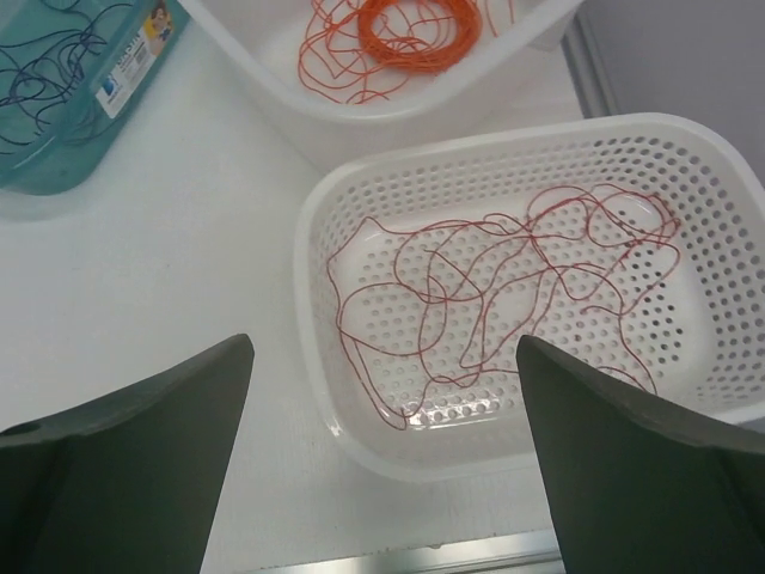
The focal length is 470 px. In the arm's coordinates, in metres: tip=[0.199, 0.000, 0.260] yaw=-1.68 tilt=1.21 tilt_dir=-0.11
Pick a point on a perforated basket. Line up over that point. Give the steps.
Perforated basket: at (697, 334)
Where the gripper would land: (385, 410)
Gap right in the image: about 0.269 m
Gap up in the image: about 0.062 m
Image right, in the arm's axes = (cos(yaw), sin(yaw)) = (cos(-1.68), sin(-1.68)) = (-0.109, -0.994)
Image up, in the arm's axes = (-sin(yaw), cos(yaw)) = (0.994, -0.109)
Move = gap right * image right + gap up * image up = 0.269 * (-0.109, -0.994) + 0.062 * (0.994, -0.109) = (0.032, -0.274) m
New position = tip + move = (0.199, 0.000) + (0.032, -0.274) = (0.231, -0.274) m
Length of the move = sqrt(0.032^2 + (-0.274)^2) = 0.276 m
Already lined up (within 0.02 m)? 0.276 >= 0.02, so no
